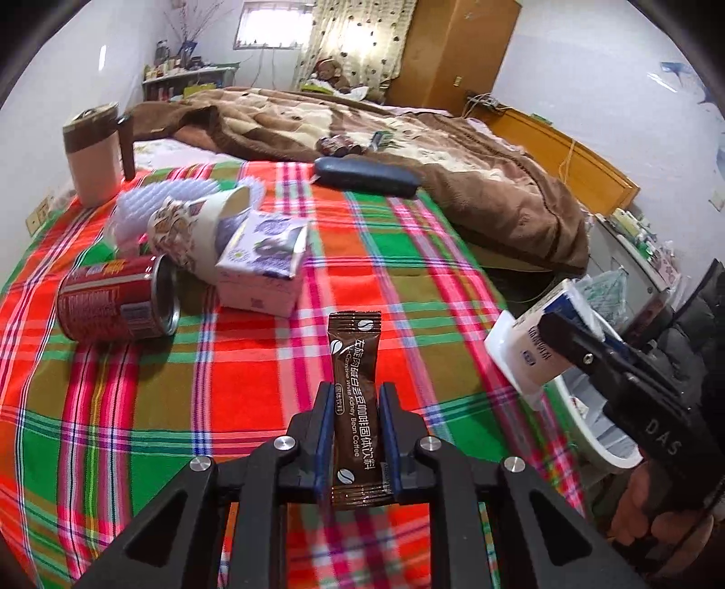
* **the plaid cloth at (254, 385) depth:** 14.8 centimetres
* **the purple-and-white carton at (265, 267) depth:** 15.6 centimetres
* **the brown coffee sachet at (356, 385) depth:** 11.9 centimetres
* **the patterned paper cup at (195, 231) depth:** 15.2 centimetres
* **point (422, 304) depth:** 22.0 centimetres
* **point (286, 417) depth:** 14.1 centimetres
